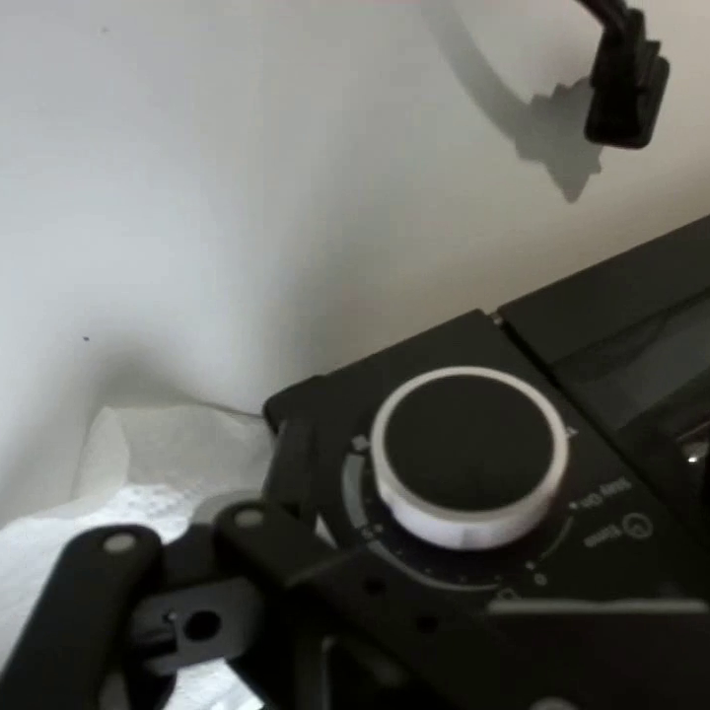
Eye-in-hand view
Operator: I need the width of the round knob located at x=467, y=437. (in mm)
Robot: That'd be about 42 mm.
